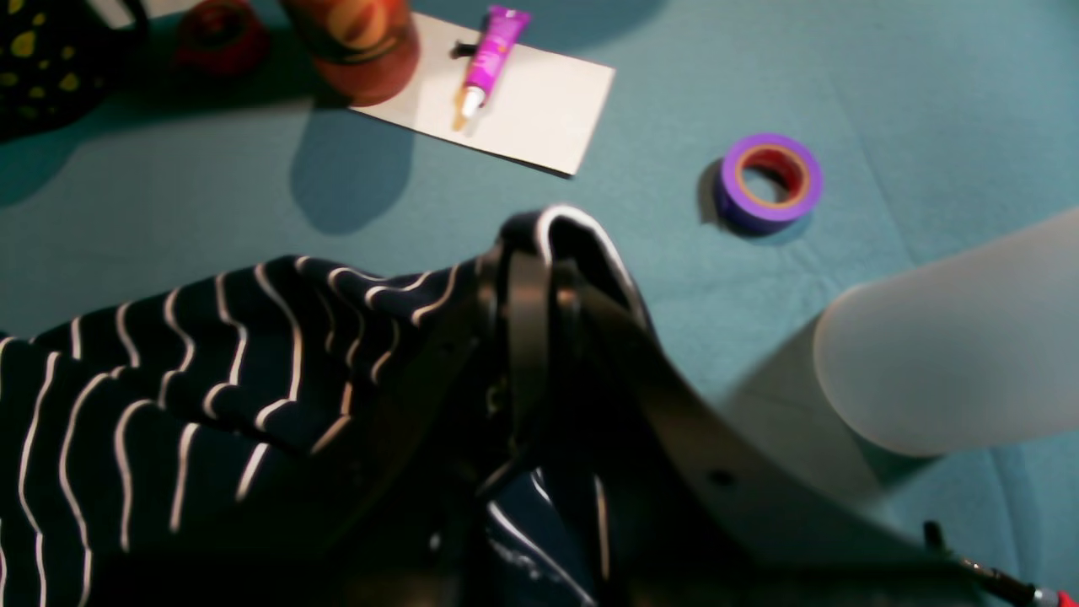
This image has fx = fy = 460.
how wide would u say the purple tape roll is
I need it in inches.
1.9
